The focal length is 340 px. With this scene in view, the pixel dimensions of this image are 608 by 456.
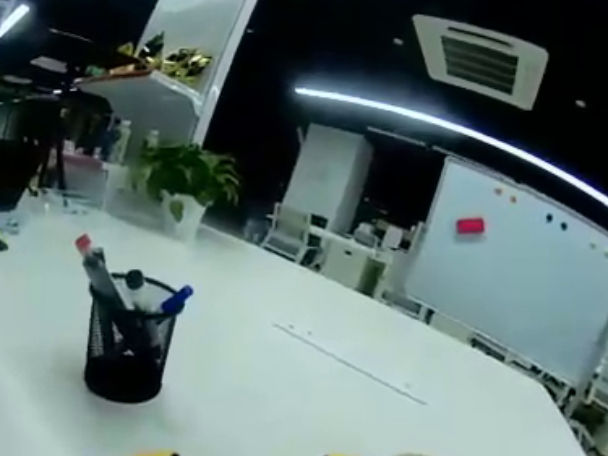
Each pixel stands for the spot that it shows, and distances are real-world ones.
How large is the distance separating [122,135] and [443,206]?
1.25 meters

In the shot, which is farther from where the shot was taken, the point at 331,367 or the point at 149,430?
the point at 331,367

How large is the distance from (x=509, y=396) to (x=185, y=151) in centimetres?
112.2

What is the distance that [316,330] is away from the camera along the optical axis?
633 millimetres

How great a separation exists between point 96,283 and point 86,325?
18.2cm

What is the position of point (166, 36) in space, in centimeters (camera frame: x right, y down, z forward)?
(-64.5, -102.5, 146.4)

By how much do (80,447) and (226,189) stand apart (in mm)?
1004

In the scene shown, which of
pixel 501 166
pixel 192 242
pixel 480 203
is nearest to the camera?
pixel 192 242

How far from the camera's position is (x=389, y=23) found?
8.036ft

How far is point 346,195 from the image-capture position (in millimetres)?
5820

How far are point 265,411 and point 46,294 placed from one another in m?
0.34

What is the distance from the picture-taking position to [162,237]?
3.178 ft

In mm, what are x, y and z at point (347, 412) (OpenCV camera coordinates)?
(61, 224, 376)

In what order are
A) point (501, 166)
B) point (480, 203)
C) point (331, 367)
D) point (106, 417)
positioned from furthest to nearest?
point (501, 166)
point (480, 203)
point (331, 367)
point (106, 417)

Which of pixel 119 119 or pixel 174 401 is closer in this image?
pixel 174 401

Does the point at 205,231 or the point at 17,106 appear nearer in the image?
the point at 205,231

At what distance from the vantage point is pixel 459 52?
6.974 feet

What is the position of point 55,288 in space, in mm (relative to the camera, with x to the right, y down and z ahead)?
(-366, 75, 405)

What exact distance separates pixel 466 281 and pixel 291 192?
5.04 meters

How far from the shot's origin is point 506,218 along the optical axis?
115.5 cm

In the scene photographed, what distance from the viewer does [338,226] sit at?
19.484 feet

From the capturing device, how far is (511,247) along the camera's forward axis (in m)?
1.13

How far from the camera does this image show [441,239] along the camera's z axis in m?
1.26
